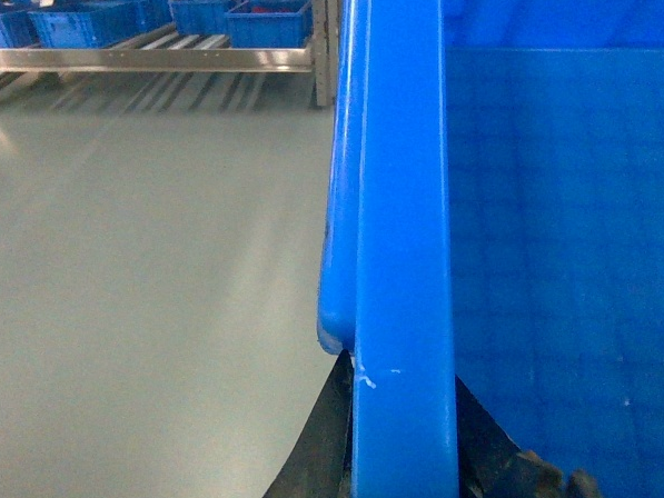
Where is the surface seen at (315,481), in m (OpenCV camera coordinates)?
(-0.002, 0.034, 0.064)

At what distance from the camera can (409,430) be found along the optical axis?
2.45 inches

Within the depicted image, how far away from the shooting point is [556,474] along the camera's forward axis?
0.207 feet

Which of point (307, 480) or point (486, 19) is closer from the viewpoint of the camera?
point (307, 480)

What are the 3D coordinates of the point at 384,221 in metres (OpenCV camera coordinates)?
(0.008, -0.004, 0.071)

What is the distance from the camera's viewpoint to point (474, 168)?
25.0cm

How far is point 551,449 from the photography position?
0.654ft

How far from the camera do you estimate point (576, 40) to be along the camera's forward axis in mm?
265

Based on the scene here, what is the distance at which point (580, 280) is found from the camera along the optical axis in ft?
0.753

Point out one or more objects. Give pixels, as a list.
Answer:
- low metal shelf (141,57)

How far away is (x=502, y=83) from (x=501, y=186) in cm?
6.9

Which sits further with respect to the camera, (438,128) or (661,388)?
(661,388)

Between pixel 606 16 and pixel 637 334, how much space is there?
0.175 meters

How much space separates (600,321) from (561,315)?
1.9 cm

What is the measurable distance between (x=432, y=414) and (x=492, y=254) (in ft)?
0.610

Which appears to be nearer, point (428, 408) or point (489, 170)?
point (428, 408)

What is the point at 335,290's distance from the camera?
75mm

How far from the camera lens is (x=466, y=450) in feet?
0.238
